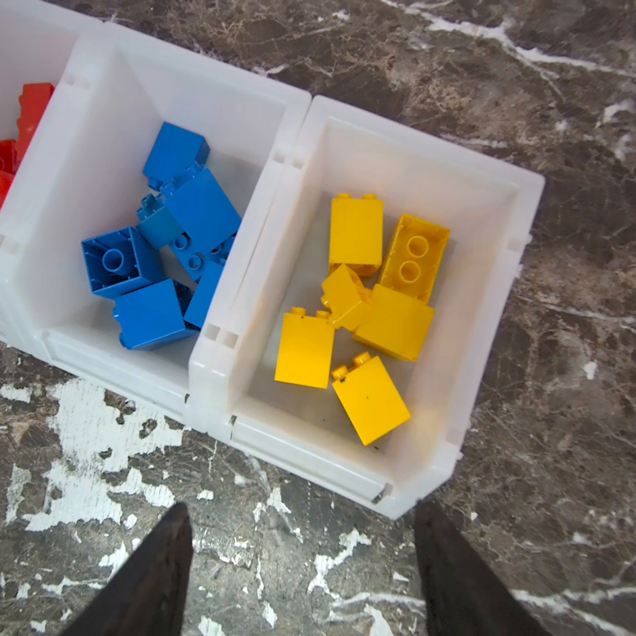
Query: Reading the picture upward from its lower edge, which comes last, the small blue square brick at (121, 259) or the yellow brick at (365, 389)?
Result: the small blue square brick
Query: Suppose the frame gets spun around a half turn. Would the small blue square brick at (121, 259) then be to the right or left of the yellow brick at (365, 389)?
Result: right
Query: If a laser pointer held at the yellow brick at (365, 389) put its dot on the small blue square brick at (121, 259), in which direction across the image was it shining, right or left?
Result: left
